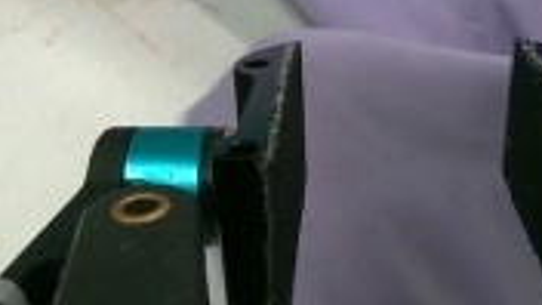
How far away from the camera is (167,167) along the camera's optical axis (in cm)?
8.4

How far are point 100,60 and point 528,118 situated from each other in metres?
0.152

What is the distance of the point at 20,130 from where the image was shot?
0.680ft

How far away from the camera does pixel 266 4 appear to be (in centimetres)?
21.9

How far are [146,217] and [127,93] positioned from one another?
139mm

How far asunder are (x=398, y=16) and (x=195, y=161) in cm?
11.2

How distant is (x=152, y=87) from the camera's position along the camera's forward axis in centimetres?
20.7

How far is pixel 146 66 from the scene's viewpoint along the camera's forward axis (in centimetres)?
21.3

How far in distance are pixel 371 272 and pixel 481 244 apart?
26 millimetres

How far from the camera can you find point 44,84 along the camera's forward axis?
0.216 m

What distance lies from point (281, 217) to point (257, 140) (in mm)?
11

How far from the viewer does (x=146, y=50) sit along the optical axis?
21.7 cm

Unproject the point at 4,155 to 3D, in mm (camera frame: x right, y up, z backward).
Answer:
(-76, -1, -203)

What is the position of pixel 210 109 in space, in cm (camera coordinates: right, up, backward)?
(-1.6, 1.2, -19.0)

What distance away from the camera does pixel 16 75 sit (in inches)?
8.71

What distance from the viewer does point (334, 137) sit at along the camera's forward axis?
161 mm

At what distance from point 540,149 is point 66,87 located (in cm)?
15.8

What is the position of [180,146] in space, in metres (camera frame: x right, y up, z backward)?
(-0.011, 0.001, -0.086)
